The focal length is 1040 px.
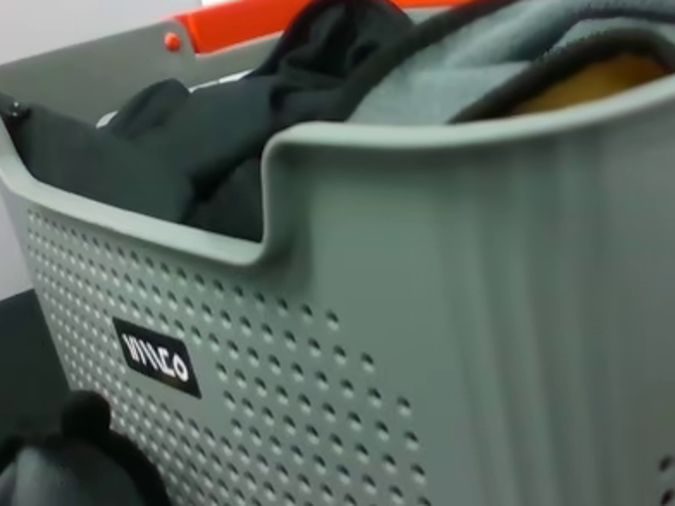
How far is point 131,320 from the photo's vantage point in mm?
372

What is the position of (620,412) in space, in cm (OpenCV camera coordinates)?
(6.7, 3.7, 24.5)

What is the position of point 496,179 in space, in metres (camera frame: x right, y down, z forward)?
(0.034, -0.016, 0.220)

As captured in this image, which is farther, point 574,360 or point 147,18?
point 147,18

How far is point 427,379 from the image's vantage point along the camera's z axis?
25.8 centimetres

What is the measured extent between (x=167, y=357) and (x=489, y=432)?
0.470ft

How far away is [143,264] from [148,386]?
0.060 metres

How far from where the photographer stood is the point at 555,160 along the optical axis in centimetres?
21.6

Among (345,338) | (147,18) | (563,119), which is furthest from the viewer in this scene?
(147,18)

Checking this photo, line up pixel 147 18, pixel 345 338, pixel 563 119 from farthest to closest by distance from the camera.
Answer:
pixel 147 18 → pixel 345 338 → pixel 563 119

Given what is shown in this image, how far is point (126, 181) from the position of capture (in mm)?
378

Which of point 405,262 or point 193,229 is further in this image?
point 193,229

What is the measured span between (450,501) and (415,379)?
37 millimetres

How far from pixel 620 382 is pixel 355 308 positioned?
0.221ft

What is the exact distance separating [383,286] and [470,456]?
4.9cm

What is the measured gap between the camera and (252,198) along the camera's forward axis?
291 mm

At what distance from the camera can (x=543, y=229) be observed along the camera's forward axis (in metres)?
0.224

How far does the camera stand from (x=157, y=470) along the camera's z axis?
1.348 ft

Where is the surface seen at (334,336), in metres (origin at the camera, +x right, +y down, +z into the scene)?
(-0.001, 0.022, 0.277)

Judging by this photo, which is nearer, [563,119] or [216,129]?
[563,119]

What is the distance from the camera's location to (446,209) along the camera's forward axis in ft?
0.752

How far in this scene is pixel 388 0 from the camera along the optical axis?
584 mm
